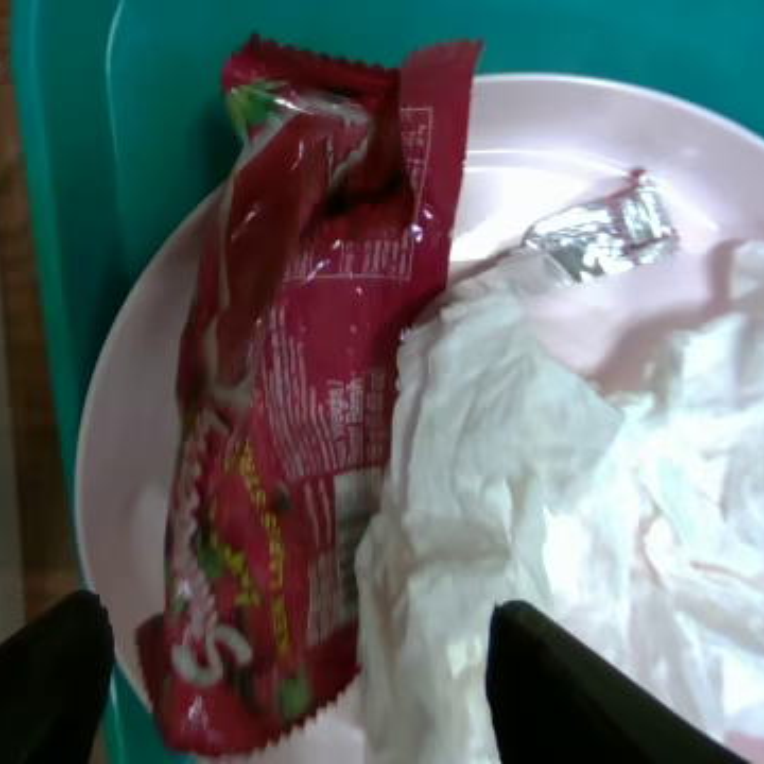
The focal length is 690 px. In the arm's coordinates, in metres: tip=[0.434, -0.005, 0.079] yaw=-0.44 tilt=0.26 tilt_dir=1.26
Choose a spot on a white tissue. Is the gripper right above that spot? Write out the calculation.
White tissue: at (603, 508)
Where the gripper would land: (304, 512)
Error right in the picture ~ 0.069 m
Error up in the picture ~ -0.007 m
Picture right, in the arm's axes = (cos(yaw), sin(yaw)) = (cos(-0.44), sin(-0.44)) = (0.905, -0.426)
Picture up, in the arm's axes = (-sin(yaw), cos(yaw)) = (0.426, 0.905)
Move = error right * picture right + error up * picture up = 0.069 * (0.905, -0.426) + (-0.007) * (0.426, 0.905) = (0.059, -0.036) m
Target = tip + move = (0.434, -0.005) + (0.059, -0.036) = (0.493, -0.041) m
Length of the move = sqrt(0.059**2 + (-0.036)**2) = 0.069 m
Lined up (within 0.02 m)? 0.069 >= 0.02, so no
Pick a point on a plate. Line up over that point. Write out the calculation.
Plate: at (565, 130)
Where the gripper would land: (304, 512)
Error right in the picture ~ 0.052 m
Error up in the picture ~ 0.075 m
Picture right, in the arm's axes = (cos(yaw), sin(yaw)) = (cos(-0.44), sin(-0.44)) = (0.905, -0.426)
Picture up, in the arm's axes = (-sin(yaw), cos(yaw)) = (0.426, 0.905)
Move = error right * picture right + error up * picture up = 0.052 * (0.905, -0.426) + 0.075 * (0.426, 0.905) = (0.079, 0.046) m
Target = tip + move = (0.434, -0.005) + (0.079, 0.046) = (0.513, 0.041) m
Length of the move = sqrt(0.079**2 + 0.046**2) = 0.091 m
Lined up before moving (within 0.02 m)? 0.091 >= 0.02, so no
